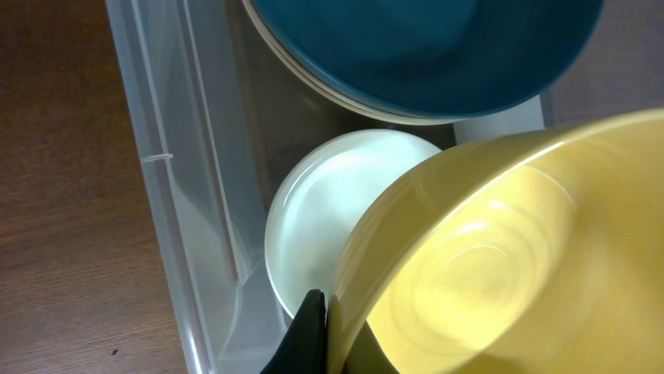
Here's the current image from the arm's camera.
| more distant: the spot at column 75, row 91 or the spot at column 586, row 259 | The spot at column 75, row 91. |
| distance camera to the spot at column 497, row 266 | 4 inches. |
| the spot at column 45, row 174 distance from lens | 8 inches. |
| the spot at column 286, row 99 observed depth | 9 inches. |
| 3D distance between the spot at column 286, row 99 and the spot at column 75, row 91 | 5 inches. |
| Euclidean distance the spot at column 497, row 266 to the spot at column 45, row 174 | 10 inches. |
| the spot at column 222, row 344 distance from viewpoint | 9 inches. |
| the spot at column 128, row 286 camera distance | 9 inches. |
